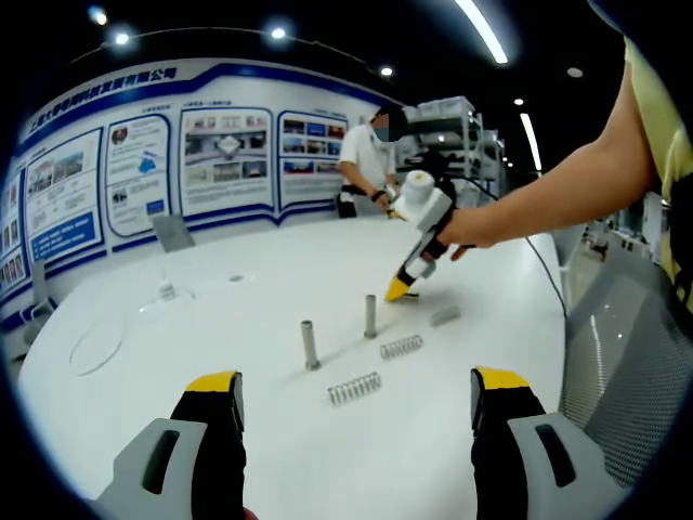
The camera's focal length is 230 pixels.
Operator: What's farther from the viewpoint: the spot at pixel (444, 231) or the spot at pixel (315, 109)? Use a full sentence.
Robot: In terms of distance to the camera, between the spot at pixel (444, 231) and the spot at pixel (315, 109) the larger belongs to the spot at pixel (315, 109).
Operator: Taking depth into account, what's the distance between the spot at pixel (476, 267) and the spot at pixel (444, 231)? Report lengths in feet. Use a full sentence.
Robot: The distance of the spot at pixel (476, 267) from the spot at pixel (444, 231) is about 1.0 ft.
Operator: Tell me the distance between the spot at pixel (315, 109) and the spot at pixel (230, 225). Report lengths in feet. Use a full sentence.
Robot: The spot at pixel (315, 109) and the spot at pixel (230, 225) sit about 5.1 ft from each other.
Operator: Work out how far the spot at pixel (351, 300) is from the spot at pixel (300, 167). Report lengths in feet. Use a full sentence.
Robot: As the crow flies, the spot at pixel (351, 300) to the spot at pixel (300, 167) is 7.2 ft.
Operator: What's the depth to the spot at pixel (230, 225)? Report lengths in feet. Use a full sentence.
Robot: The camera sees the spot at pixel (230, 225) at a depth of 6.2 ft.
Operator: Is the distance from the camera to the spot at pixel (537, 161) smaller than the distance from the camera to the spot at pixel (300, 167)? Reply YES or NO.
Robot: NO
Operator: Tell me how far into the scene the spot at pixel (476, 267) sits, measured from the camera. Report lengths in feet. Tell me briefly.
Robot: The depth of the spot at pixel (476, 267) is 1.7 ft.
